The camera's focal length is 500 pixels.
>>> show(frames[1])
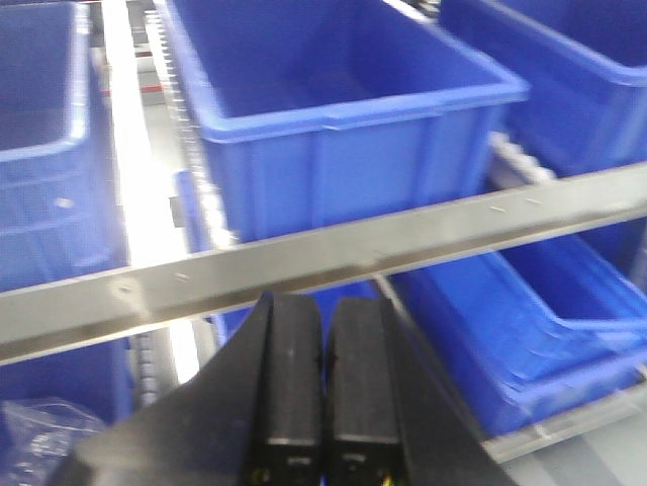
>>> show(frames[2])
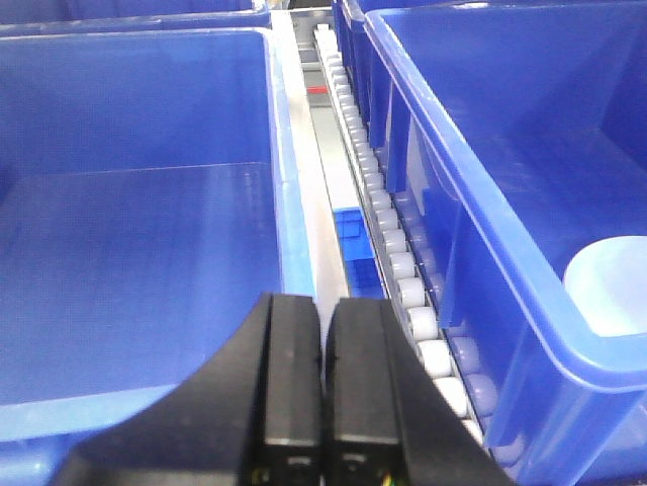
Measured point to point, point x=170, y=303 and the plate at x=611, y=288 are 40 centimeters apart.
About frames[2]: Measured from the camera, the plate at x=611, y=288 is 46 centimeters away.
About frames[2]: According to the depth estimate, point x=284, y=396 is 9 centimeters from the camera.
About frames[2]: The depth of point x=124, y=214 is 53 centimeters.
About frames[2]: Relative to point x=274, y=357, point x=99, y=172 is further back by 49 centimeters.
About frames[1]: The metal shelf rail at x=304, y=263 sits 61 centimeters from the camera.
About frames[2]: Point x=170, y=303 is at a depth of 44 centimeters.
